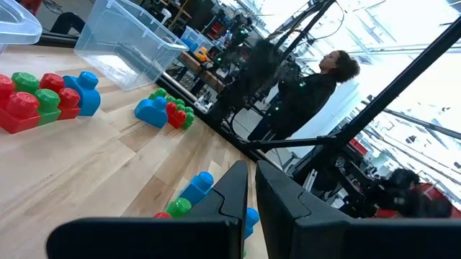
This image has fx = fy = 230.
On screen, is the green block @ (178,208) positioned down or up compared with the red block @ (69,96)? Down.
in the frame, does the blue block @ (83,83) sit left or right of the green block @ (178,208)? Left.
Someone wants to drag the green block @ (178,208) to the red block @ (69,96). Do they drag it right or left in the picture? Left.
